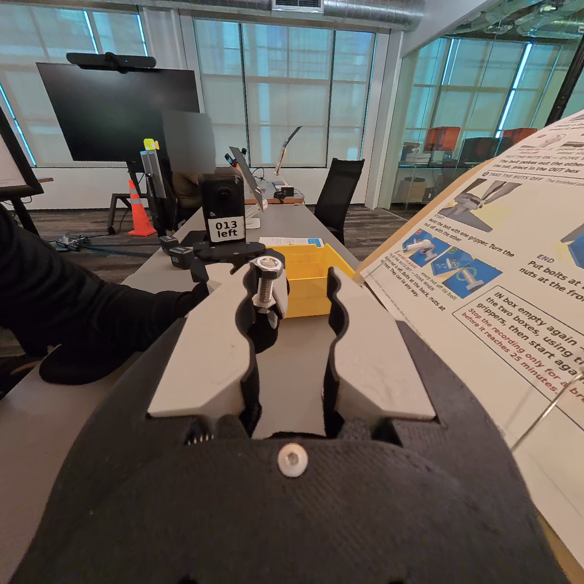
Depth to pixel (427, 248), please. 27.6cm
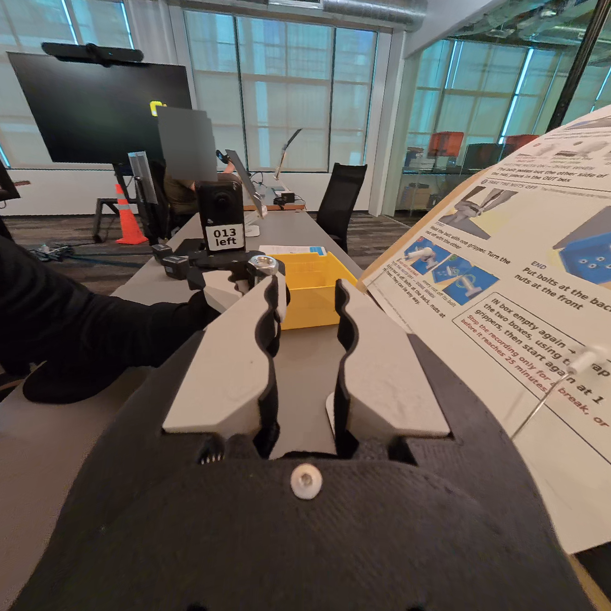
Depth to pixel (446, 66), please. 418.9cm
